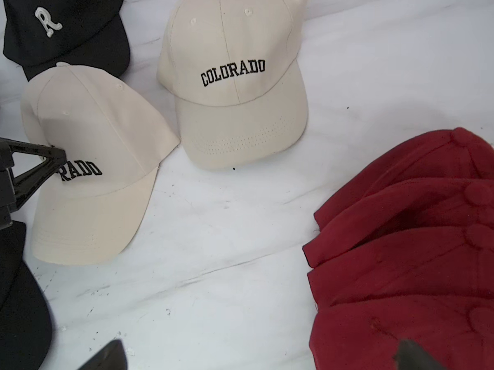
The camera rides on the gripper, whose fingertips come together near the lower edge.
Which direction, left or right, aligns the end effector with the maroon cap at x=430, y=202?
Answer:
right
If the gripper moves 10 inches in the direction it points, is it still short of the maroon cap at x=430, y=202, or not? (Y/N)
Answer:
N
